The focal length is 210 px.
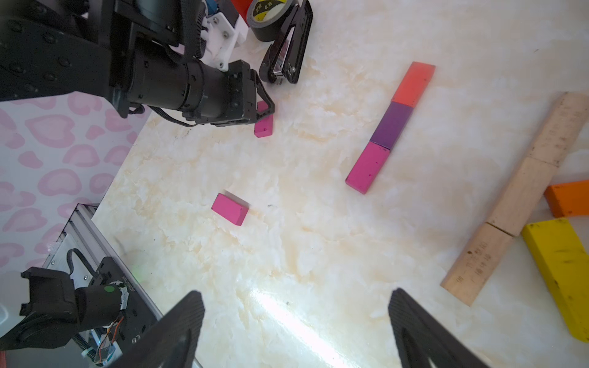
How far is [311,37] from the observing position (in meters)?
0.384

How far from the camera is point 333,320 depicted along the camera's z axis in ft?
0.817

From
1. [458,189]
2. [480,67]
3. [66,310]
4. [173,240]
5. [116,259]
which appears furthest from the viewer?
[116,259]

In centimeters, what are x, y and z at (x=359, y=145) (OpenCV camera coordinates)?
(9.7, -5.2, 29.5)

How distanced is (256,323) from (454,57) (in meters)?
0.431

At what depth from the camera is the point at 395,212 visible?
0.254 m

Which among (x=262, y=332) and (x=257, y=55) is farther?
(x=257, y=55)

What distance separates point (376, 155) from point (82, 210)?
70.2 centimetres

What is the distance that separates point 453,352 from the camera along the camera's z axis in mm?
61

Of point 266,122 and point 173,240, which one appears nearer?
point 266,122

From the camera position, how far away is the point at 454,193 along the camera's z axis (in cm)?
23.7

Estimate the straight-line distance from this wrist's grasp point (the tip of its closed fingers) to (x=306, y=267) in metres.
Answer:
0.191

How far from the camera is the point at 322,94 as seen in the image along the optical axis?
1.121 feet

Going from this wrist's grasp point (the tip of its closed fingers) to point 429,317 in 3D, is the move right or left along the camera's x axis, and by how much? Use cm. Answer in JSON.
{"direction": "right", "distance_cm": 4.9}

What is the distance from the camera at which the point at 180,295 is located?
343 mm

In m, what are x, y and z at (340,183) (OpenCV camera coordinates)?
(0.069, -0.001, 0.291)

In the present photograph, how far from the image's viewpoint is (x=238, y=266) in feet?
1.040

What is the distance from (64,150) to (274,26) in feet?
1.827

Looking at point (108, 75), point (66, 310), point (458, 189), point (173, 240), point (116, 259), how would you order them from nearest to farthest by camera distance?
1. point (108, 75)
2. point (458, 189)
3. point (66, 310)
4. point (173, 240)
5. point (116, 259)

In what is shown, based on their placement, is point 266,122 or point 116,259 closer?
point 266,122

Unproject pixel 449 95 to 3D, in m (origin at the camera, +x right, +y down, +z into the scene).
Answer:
(0.204, -0.107, 0.266)

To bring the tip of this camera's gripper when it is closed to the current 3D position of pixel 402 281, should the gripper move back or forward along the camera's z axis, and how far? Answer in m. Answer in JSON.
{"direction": "forward", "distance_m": 0.138}

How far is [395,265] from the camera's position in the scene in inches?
9.44

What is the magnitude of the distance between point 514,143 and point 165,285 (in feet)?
1.738

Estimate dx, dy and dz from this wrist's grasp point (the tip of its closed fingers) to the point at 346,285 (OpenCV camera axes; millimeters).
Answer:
(67, 65, 159)

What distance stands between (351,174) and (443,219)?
112 mm

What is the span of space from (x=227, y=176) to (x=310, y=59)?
248 mm
